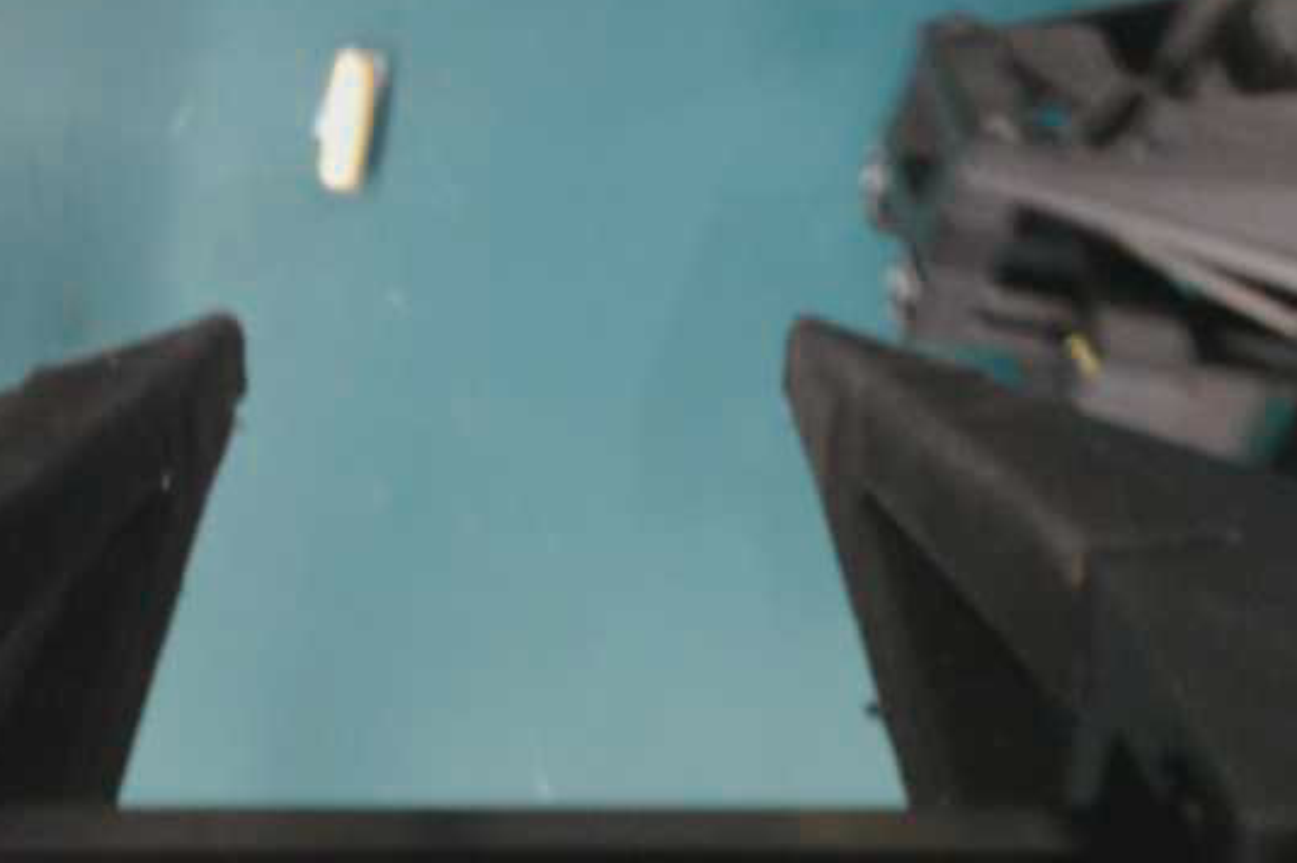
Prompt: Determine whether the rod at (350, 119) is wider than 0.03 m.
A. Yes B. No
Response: B. No

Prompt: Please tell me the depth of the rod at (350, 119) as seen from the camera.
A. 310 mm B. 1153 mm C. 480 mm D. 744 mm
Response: A. 310 mm

